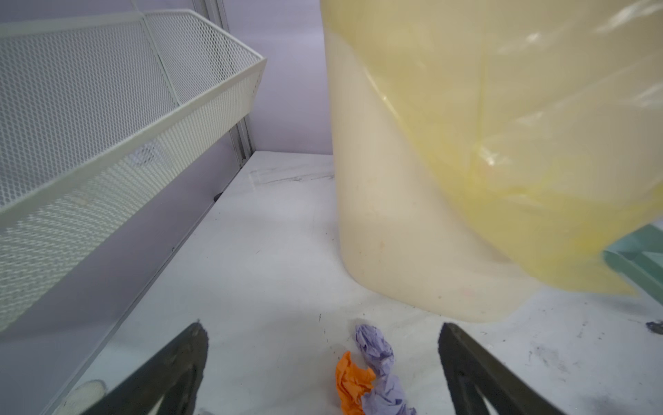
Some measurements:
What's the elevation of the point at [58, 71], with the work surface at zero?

20.4 cm

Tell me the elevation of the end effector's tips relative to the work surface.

13.7 cm

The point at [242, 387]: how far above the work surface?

0.0 cm

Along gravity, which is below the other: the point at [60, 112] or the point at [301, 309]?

the point at [301, 309]

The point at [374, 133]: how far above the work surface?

17.7 cm

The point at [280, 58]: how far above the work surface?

16.1 cm

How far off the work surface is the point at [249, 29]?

20.2 cm

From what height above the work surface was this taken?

23.6 cm

